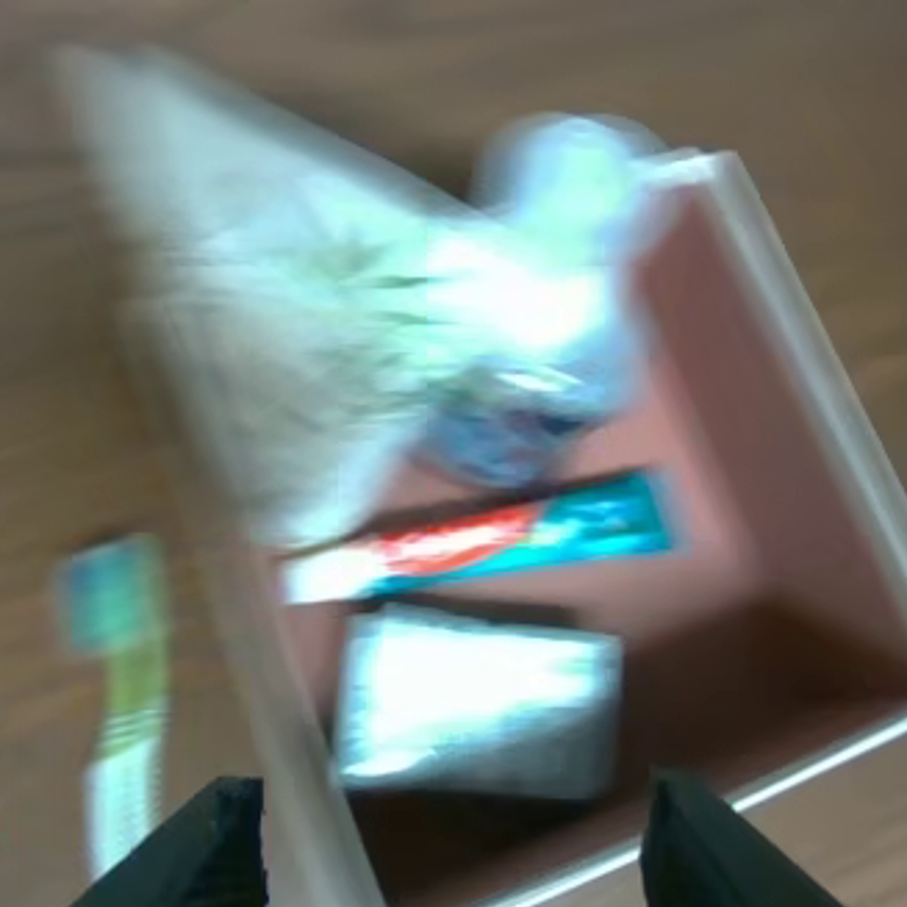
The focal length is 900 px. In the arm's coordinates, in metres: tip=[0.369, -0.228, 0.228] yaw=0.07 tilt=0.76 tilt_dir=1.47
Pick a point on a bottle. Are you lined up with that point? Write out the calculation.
Bottle: pixel (553, 384)
Spot straight below the gripper: (328, 783)
Error right in the picture ≈ 0.053 m
Error up in the picture ≈ 0.108 m
Picture right, in the arm's axes = (cos(yaw), sin(yaw)) = (cos(0.07), sin(0.07)) = (0.998, 0.070)
Picture up, in the arm's axes = (-sin(yaw), cos(yaw)) = (-0.070, 0.998)
Move = error right * picture right + error up * picture up = 0.053 * (0.998, 0.070) + 0.108 * (-0.070, 0.998) = (0.045, 0.111) m
Target = tip + move = (0.369, -0.228) + (0.045, 0.111) = (0.414, -0.117) m
Length of the move = sqrt(0.045^2 + 0.111^2) = 0.120 m
Lined up (within 0.02 m)? 0.120 >= 0.02, so no
